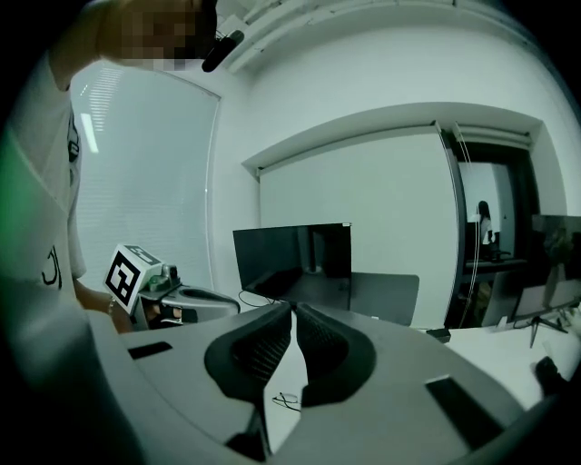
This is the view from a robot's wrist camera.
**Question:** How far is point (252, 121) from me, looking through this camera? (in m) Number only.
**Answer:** 1.021

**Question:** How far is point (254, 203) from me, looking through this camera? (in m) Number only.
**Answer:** 1.185

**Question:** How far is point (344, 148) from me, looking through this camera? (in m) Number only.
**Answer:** 0.763

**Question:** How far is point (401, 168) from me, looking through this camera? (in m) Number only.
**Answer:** 0.596

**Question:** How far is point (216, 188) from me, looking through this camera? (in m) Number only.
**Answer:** 0.918

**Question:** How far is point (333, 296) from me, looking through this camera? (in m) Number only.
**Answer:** 0.511

